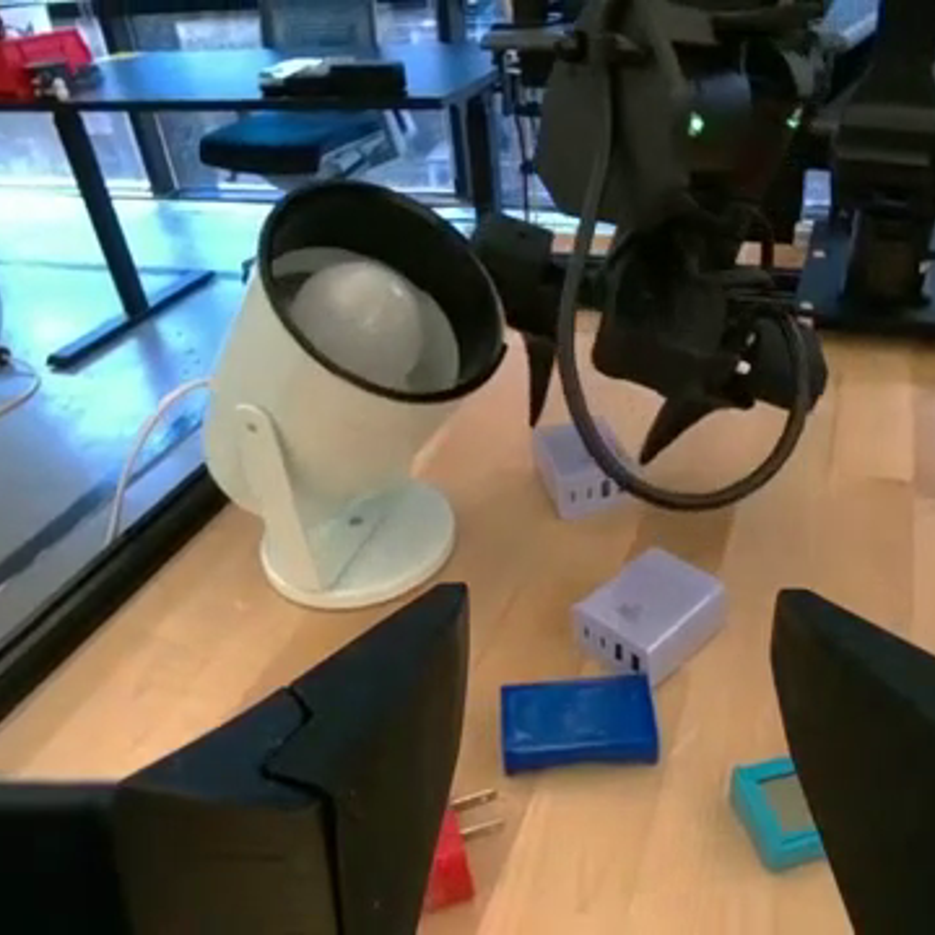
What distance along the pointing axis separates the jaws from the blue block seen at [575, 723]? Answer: 0.185 m
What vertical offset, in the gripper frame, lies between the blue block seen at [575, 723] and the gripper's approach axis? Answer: 0.151 m down
